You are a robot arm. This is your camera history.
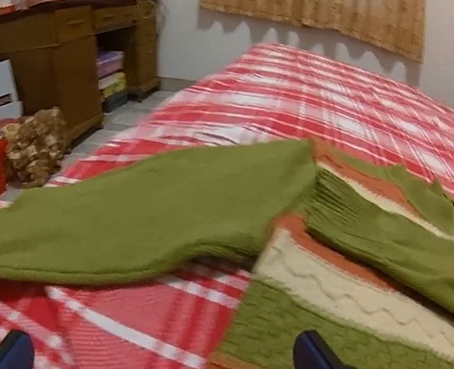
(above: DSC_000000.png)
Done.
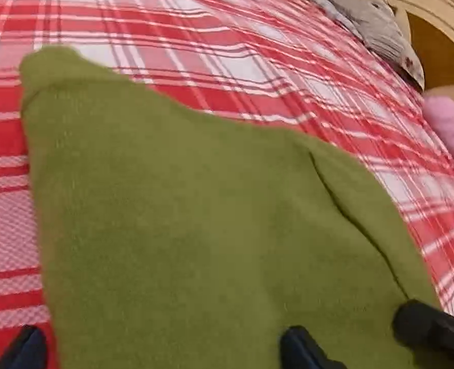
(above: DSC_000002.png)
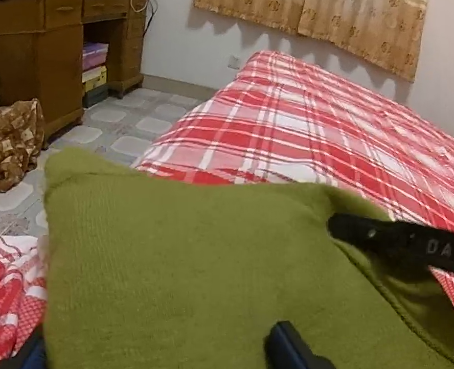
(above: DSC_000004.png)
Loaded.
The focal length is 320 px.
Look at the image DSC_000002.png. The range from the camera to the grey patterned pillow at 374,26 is 44 inches.
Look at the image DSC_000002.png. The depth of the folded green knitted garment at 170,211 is 5 inches.
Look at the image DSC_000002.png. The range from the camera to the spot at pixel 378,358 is 5 inches.
